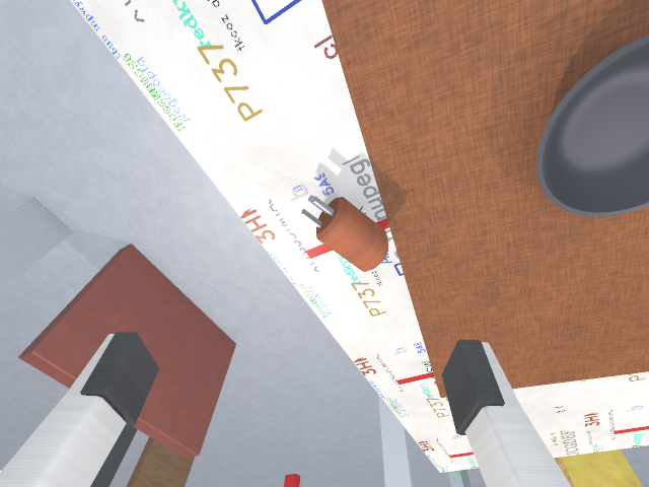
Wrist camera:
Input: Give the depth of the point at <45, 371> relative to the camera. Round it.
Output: About 100 cm
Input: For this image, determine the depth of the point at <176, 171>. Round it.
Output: About 117 cm
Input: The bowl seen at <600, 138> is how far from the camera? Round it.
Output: About 20 cm
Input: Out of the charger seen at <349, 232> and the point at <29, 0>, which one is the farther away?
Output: The point at <29, 0>
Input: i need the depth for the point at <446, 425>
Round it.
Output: About 42 cm
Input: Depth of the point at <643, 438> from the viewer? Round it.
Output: About 41 cm
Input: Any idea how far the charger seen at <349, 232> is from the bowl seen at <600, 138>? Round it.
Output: About 16 cm
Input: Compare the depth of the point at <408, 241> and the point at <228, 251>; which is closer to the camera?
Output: The point at <408, 241>
